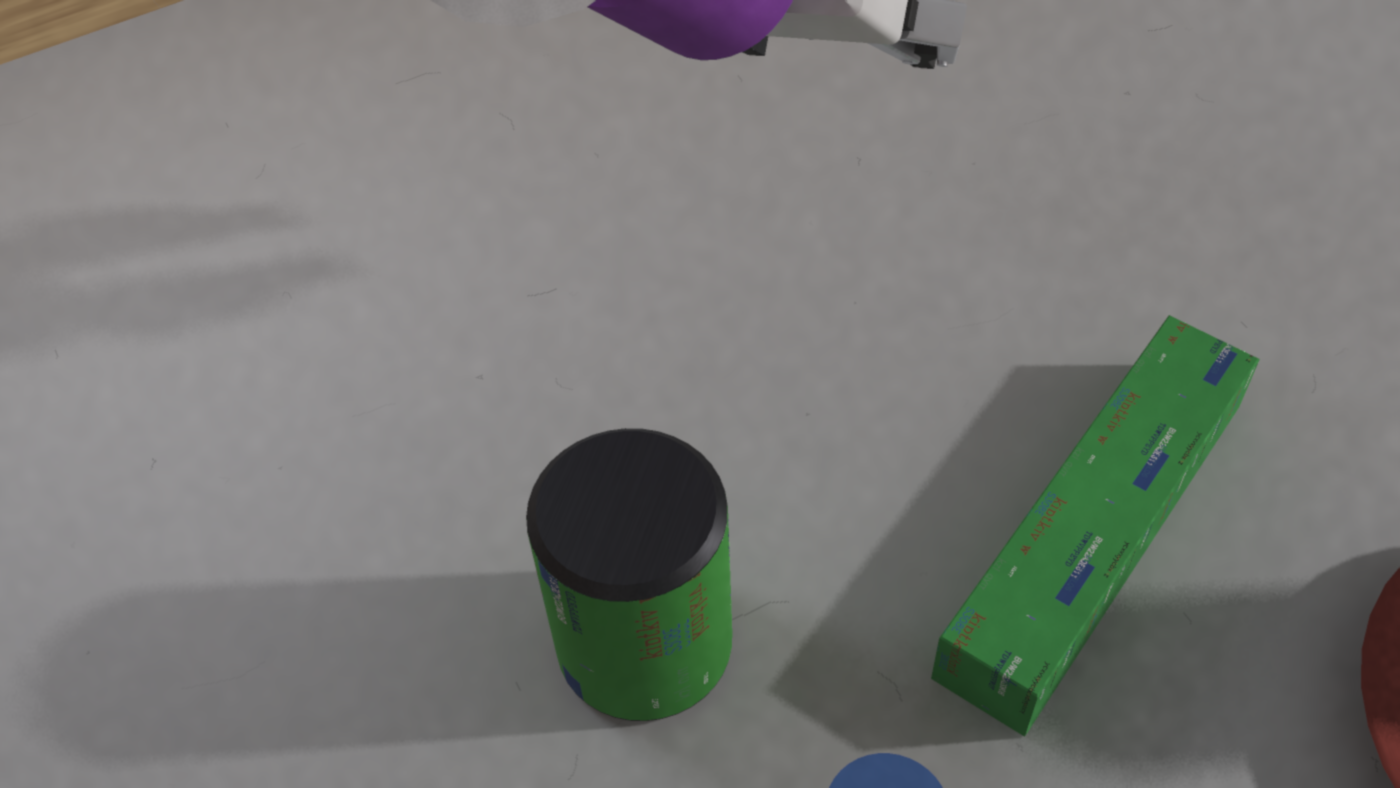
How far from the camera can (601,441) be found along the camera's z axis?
58.0 cm

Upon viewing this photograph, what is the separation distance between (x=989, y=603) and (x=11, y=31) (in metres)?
0.632

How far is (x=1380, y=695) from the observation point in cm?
60.4

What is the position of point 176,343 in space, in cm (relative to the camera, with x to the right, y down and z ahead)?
(-25.6, -2.5, 75.6)

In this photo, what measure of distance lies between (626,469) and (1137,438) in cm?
23.1

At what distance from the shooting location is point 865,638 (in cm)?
64.9

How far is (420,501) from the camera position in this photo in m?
0.697

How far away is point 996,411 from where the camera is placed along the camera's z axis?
716 millimetres

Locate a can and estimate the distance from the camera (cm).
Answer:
(634,571), 54.6 cm

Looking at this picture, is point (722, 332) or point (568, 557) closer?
point (568, 557)

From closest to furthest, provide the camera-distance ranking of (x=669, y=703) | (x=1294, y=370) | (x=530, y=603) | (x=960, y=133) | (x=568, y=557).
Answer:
(x=568, y=557)
(x=669, y=703)
(x=530, y=603)
(x=1294, y=370)
(x=960, y=133)

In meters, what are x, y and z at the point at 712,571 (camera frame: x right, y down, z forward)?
(0.005, 0.065, 0.561)

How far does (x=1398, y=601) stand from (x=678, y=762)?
0.982 ft

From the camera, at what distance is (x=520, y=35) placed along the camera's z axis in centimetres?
88.0

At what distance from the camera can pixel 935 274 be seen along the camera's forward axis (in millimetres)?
766

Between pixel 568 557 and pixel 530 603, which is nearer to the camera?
pixel 568 557

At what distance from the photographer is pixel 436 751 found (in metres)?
0.626

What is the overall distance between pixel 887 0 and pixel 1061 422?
23.4cm
